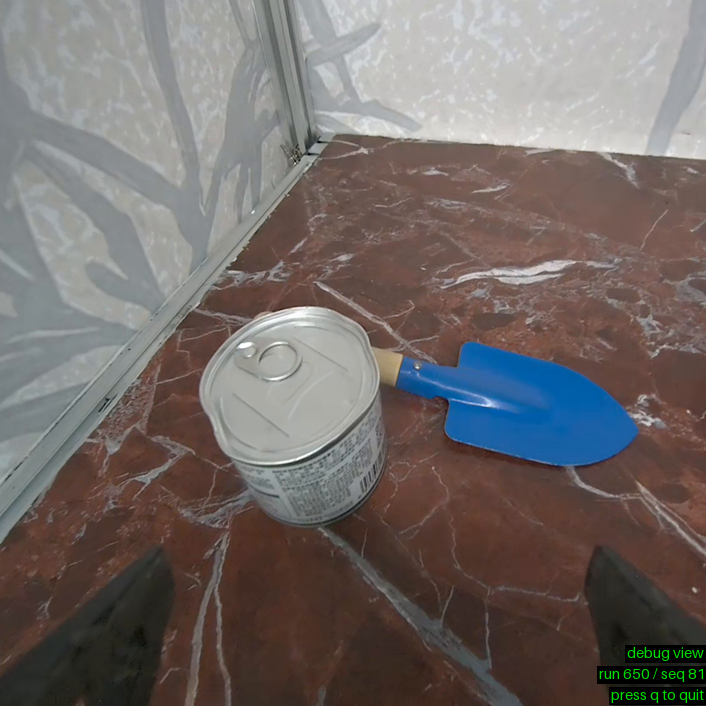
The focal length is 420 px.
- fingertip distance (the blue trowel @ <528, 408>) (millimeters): 150
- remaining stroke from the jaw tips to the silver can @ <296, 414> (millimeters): 74
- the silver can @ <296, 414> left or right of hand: left
